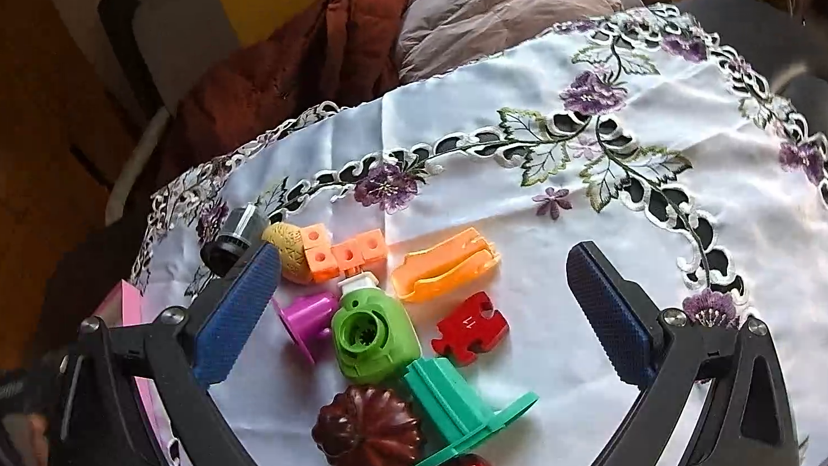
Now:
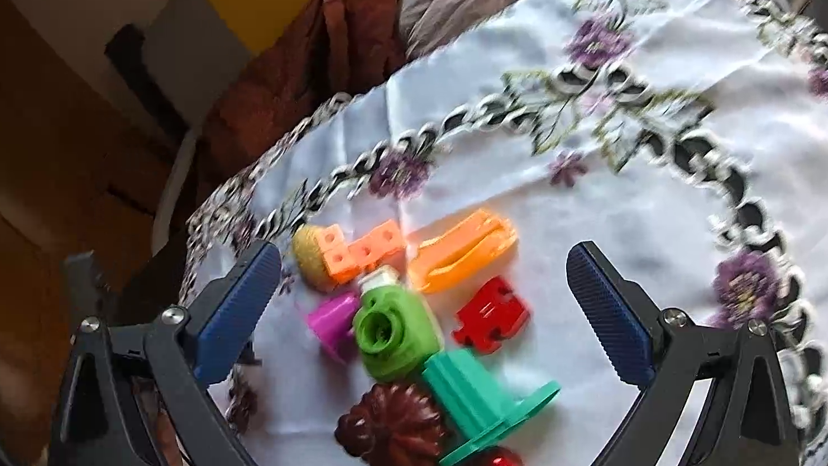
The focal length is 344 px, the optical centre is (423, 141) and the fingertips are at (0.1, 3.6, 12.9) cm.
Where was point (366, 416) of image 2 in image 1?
[344, 416]
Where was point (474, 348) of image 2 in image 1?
[453, 358]
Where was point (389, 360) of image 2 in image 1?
[368, 362]
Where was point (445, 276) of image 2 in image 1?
[431, 286]
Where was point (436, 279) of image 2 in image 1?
[421, 289]
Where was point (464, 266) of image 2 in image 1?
[450, 279]
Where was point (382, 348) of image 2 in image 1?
[363, 350]
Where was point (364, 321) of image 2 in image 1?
[346, 321]
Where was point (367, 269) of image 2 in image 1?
[348, 272]
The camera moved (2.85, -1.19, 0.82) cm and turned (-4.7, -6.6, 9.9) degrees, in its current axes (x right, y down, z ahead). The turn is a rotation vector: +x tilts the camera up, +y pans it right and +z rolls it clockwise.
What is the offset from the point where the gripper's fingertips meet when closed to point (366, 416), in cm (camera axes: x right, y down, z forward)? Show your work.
Match in image 1: (344, 416)
Lens distortion: too large to triangulate
Depth ≈ 14.1 cm
Right of the camera ≈ -3.1 cm
Down from the camera ≈ 15.0 cm
Offset = (right, down, depth) − fingertips = (-3.1, 15.0, 14.1) − (0.1, 3.6, 12.9) = (-3.2, 11.4, 1.2) cm
Between the fingers? no
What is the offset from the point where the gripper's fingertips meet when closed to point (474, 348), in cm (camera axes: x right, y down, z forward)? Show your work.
Match in image 1: (453, 358)
Lens distortion: noticeable, but triangulation still works here
Without the rotation = (453, 358) rotated by (4.7, 6.6, -9.9) degrees = (525, 313)
Shift in x = 525 − 474 = 51 px
Pixels from centre = 525 − 423 = 102 px
Depth = (focal length × move right − pixels from centre × move ahead) / shift = (344 × 2.85 − 102 × 0.82) / 51 = (980.4 − 83.64) / 51 = 896.76 / 51 = 17.6 cm
Right of the camera ≈ 3.0 cm
Down from the camera ≈ 12.3 cm
Offset = (right, down, depth) − fingertips = (3.0, 12.3, 17.6) − (0.1, 3.6, 12.9) = (2.9, 8.7, 4.7) cm
Between the fingers? no
